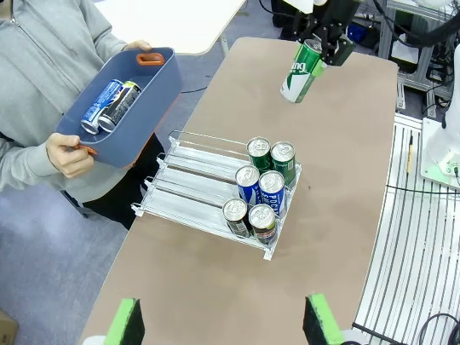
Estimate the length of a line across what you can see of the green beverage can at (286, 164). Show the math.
Physical span: about 4.6 cm
Edges: (273, 164), (295, 164)
Span in pixels = 295 - 273 = 22 px
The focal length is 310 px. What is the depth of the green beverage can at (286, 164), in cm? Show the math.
Distance from the camera = focal length * physical span / span in pixels = 310 * 4.6 / 22 = 64.8 cm
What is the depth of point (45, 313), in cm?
169.8
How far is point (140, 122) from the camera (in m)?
0.57
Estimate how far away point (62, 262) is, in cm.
183.5
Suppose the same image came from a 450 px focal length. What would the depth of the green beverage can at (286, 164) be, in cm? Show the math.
Distance from the camera = focal length * physical span / span in pixels = 450 * 4.6 / 22 = 94.1 cm
